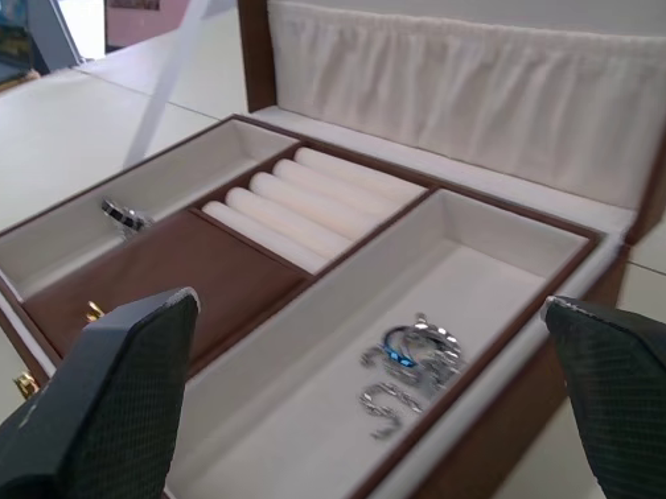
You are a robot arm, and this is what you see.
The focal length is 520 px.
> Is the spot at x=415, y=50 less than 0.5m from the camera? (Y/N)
Y
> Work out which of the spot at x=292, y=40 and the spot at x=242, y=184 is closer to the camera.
spot at x=242, y=184
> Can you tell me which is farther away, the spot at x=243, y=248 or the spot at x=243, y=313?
spot at x=243, y=248
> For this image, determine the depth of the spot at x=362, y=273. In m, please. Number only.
0.189
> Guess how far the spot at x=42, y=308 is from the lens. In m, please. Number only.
0.189
